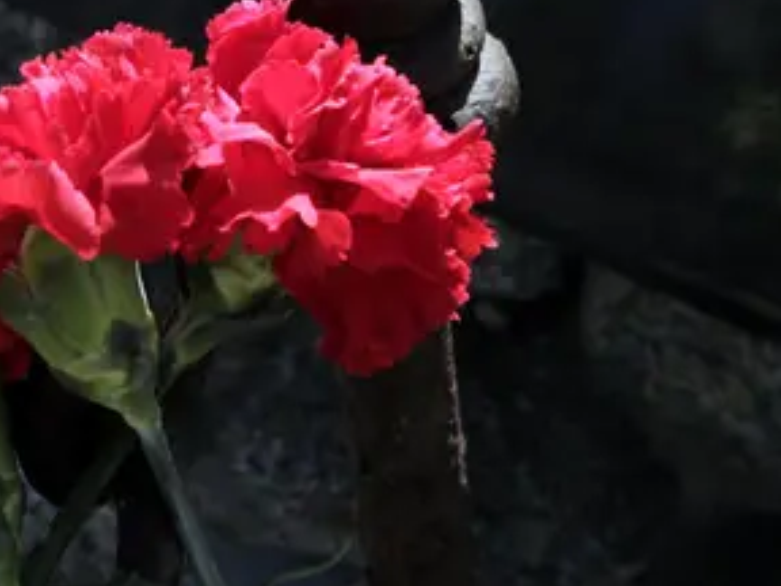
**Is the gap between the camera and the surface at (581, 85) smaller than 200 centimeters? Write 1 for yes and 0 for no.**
1

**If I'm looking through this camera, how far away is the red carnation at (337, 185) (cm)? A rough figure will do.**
about 58 centimeters

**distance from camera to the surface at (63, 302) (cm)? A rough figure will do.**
about 58 centimeters

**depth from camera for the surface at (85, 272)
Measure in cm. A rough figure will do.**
about 58 centimeters

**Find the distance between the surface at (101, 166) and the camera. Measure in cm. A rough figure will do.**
about 57 centimeters

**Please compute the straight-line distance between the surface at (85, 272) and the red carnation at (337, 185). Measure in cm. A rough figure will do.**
about 5 centimeters

